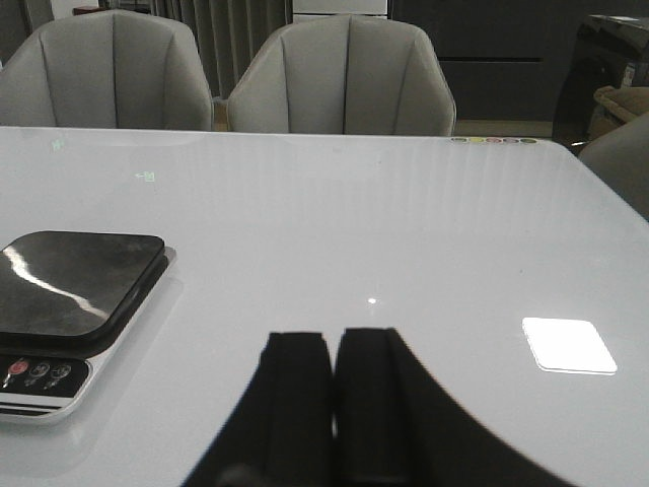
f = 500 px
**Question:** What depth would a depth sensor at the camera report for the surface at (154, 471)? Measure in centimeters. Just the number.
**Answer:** 29.0

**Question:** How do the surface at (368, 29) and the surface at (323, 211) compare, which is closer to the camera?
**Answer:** surface at (323, 211)

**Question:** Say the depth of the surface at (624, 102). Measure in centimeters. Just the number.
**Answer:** 141.8

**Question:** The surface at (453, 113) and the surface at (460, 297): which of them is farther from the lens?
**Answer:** surface at (453, 113)

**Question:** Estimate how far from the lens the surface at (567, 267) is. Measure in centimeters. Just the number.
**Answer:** 48.7

